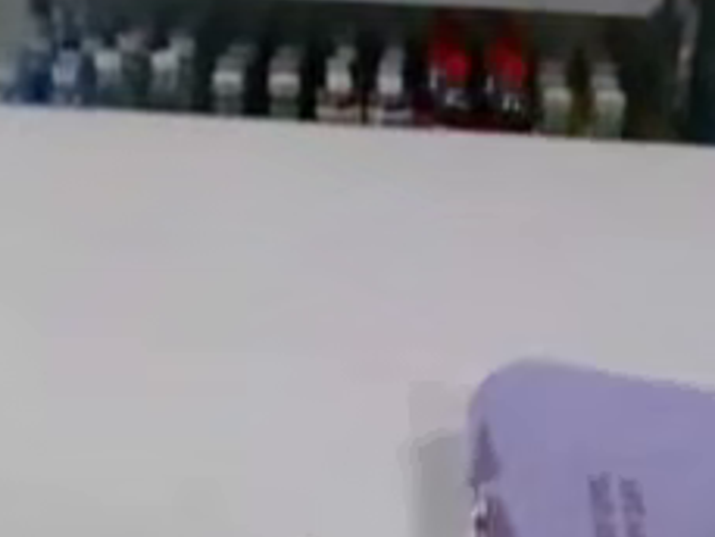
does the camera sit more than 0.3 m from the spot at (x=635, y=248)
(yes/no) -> yes
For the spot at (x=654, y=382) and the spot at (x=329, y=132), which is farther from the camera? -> spot at (x=329, y=132)
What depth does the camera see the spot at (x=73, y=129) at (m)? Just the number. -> 0.571
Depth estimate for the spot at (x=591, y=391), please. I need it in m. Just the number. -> 0.341
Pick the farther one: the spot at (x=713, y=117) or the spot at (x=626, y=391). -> spot at (x=713, y=117)
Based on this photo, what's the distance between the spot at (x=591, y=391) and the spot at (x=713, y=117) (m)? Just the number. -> 1.023
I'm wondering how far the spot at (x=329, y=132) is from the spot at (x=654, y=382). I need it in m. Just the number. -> 0.278
